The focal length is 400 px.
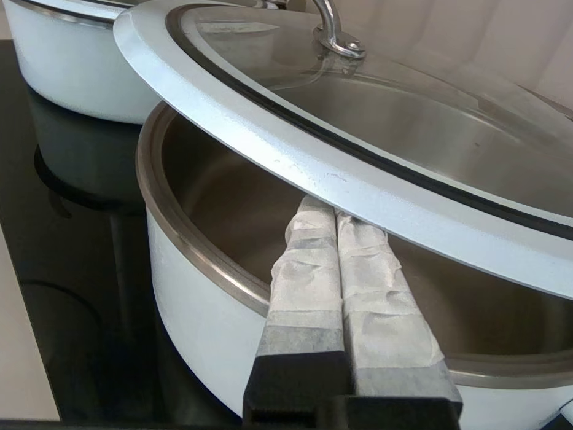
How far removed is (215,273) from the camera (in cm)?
15.4

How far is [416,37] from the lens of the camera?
467mm

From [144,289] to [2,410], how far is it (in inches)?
3.98

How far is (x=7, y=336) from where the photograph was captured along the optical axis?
0.24 metres

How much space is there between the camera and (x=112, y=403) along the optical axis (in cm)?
21.7

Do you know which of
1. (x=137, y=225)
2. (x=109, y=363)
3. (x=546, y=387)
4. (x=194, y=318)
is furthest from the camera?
(x=137, y=225)

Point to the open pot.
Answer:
(195, 316)

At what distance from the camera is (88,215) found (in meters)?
0.33

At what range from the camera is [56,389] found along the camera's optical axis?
21.8 centimetres

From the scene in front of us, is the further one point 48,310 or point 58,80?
point 58,80

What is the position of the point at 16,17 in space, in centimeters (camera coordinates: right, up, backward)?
(-27.1, 19.9, -40.7)

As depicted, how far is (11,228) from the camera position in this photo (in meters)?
0.31

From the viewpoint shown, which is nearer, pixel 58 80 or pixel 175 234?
pixel 175 234

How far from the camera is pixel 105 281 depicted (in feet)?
0.93

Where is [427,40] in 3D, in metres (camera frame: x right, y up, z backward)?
(0.165, 0.205, -0.458)

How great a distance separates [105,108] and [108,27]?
8.9 centimetres

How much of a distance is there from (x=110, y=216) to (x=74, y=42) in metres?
0.18

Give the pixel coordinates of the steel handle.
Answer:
(336, 32)

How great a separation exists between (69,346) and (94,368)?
0.02 m
